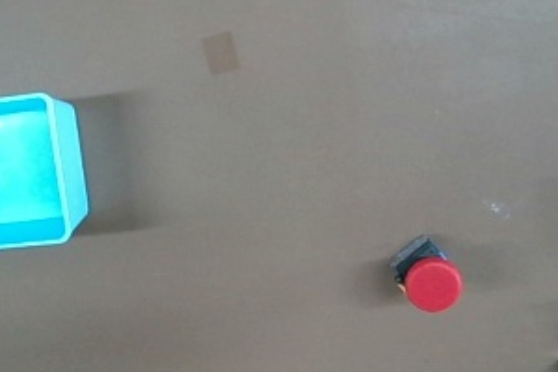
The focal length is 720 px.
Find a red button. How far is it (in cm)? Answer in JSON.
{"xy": [436, 279], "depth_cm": 49.6}
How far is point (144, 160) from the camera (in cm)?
57.7
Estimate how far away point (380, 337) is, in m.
0.581
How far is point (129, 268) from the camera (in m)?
0.589
